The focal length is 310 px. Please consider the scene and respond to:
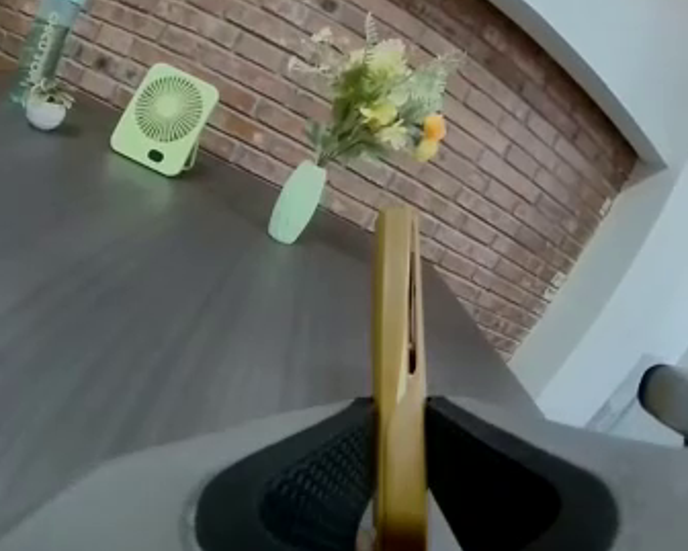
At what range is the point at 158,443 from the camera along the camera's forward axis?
0.15 m

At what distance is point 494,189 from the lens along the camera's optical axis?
30.20 inches

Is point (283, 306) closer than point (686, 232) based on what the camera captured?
Yes

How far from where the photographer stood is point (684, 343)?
0.88 metres

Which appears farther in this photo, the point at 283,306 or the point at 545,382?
the point at 545,382

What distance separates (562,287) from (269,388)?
1054mm

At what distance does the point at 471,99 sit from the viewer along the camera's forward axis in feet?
2.19

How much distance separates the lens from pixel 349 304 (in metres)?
0.40

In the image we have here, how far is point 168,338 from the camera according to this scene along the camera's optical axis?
223 mm

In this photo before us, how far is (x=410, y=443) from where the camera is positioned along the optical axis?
9.9cm

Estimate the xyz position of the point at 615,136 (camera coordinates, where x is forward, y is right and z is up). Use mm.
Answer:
(690, 854, 445)

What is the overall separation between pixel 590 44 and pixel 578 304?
781 millimetres

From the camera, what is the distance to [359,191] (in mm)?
761

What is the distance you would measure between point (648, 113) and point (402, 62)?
838 mm

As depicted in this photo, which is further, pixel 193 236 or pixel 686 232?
pixel 686 232

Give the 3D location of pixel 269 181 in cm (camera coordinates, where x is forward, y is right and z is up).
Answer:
(74.1, -18.7, 22.7)

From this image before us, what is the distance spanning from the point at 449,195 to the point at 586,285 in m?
0.57

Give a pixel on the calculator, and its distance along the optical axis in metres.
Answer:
[396,386], 0.107 metres
